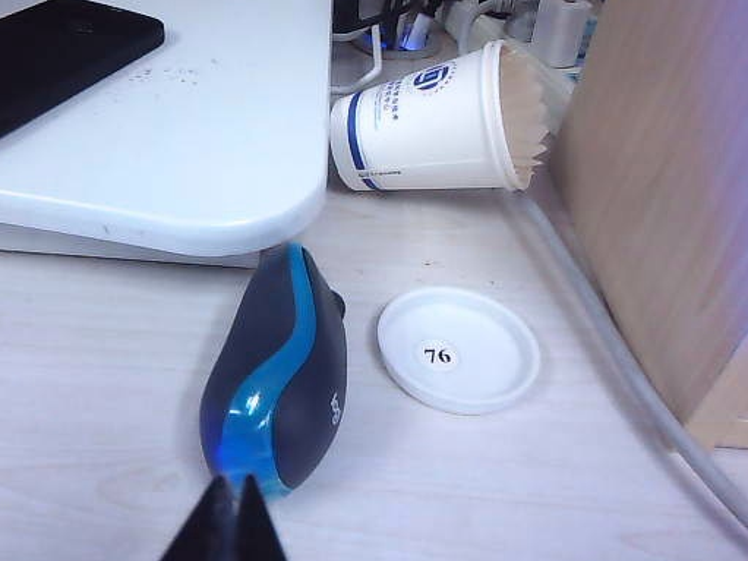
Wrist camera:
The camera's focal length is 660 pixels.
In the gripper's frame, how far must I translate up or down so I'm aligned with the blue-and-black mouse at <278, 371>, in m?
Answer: down 0.071
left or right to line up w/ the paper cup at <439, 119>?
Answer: right
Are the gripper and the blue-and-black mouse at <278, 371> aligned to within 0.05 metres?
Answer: no
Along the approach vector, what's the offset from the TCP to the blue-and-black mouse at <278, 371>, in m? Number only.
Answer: 0.094
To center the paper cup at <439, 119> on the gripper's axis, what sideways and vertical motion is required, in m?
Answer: right 0.071; down 0.044
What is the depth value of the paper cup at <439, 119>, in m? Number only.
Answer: 0.320
